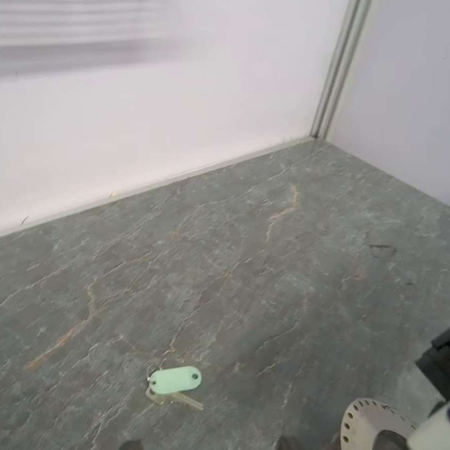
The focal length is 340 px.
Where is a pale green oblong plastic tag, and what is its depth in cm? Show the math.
Pixel: (179, 378)
Opposite edges: (149, 383), (201, 376)
Span in the image = sqrt((201 - 149)**2 + (383 - 376)**2) = 52 px
Physical span ~ 5.0 cm
Distance from the camera = focal length * physical span / span in the image = 340 * 5.0 / 52 = 32.7 cm
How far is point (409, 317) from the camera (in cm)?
41.6
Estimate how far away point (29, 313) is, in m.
0.362
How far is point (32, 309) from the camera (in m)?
0.365
